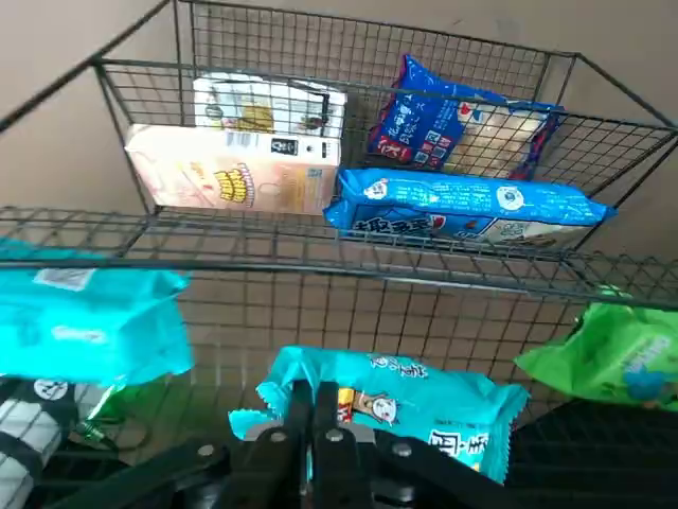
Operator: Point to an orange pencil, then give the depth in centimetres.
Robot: No orange pencil in this image
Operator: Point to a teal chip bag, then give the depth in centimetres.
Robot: (425, 409), 14.7 centimeters
